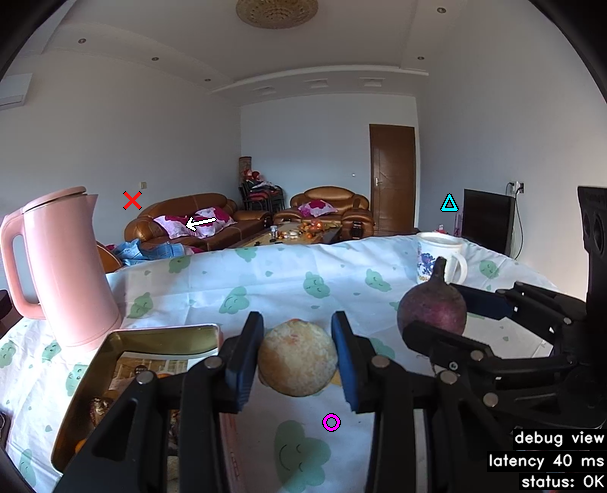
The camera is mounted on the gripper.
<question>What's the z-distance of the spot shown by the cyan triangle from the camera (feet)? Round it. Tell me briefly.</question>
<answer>Its depth is about 8 ft.</answer>
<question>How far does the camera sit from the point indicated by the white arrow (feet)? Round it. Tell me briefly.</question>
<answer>Approximately 8 ft.</answer>
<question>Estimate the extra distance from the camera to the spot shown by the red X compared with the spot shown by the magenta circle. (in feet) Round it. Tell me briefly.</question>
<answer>About 7 ft.</answer>
